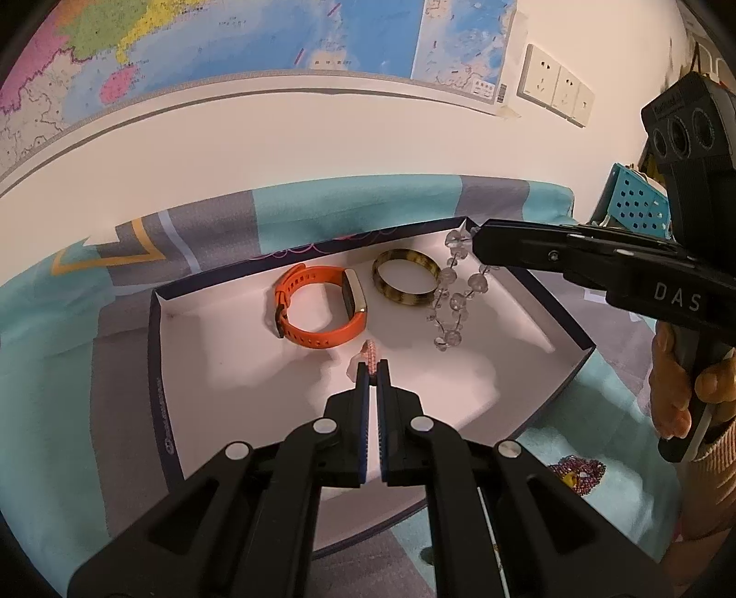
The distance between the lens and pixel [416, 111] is 255 millimetres.
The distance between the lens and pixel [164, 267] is 222 millimetres.
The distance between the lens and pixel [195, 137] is 180 millimetres.
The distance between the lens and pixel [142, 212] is 194 millimetres.
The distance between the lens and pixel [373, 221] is 306 millimetres.
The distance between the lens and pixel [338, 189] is 270 millimetres.
